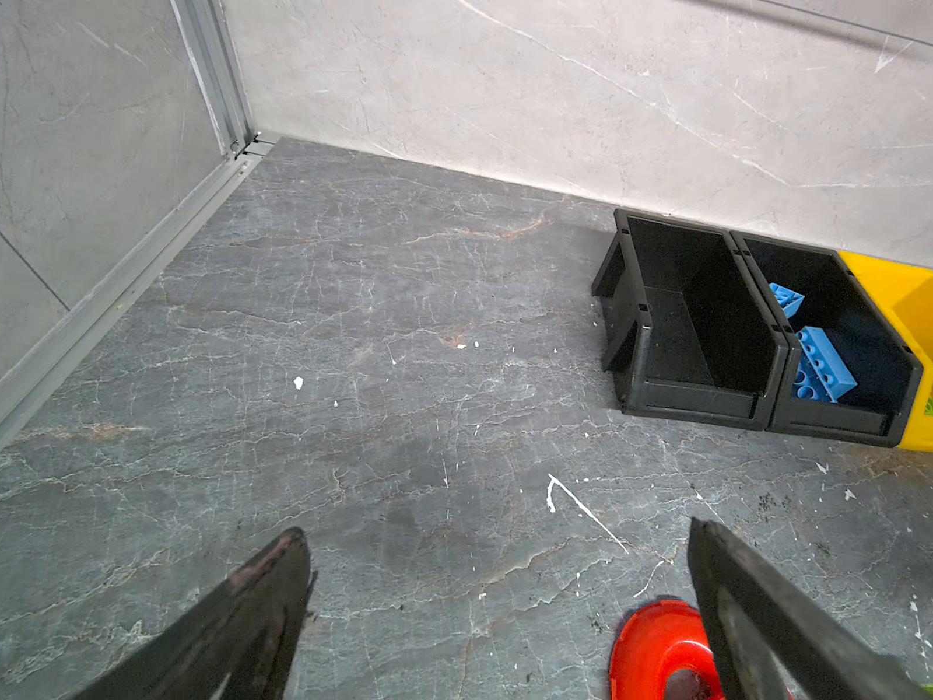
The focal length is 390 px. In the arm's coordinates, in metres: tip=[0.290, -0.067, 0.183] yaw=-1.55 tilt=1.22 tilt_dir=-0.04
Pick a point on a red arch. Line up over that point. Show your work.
Red arch: pixel (655, 651)
Where the gripper would land: (451, 653)
Offset right in the picture ~ 0.115 m
Offset up in the picture ~ 0.001 m
Picture right, in the arm's axes = (cos(yaw), sin(yaw)) = (cos(-1.55), sin(-1.55)) = (0.021, -1.000)
Picture up, in the arm's axes = (-sin(yaw), cos(yaw)) = (1.000, 0.021)
Move = offset right * picture right + offset up * picture up = 0.115 * (0.021, -1.000) + 0.001 * (1.000, 0.021) = (0.003, -0.115) m
Goal = tip + move = (0.290, -0.067) + (0.003, -0.115) = (0.293, -0.182) m
Length of the move = sqrt(0.003**2 + (-0.115)**2) = 0.115 m
Already lined up (within 0.02 m)? 0.115 >= 0.02, so no
